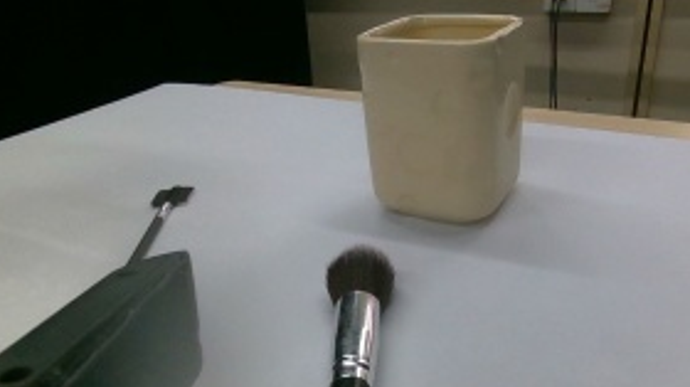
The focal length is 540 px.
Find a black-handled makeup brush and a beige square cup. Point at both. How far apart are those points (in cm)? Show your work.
Black-handled makeup brush: pixel (361, 277), depth ~ 24.8 cm
Beige square cup: pixel (439, 60), depth ~ 27.4 cm
Difference across the image ~ 11.5 cm
Depth difference = 27.4 - 24.8 = 2.6 cm
Straight-line distance = sqrt(difference across the image**2 + depth difference**2) = sqrt(11.5**2 + 2.6**2) = 11.8 cm
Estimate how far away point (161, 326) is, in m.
0.076
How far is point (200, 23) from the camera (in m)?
1.162
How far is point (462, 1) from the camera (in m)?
1.516
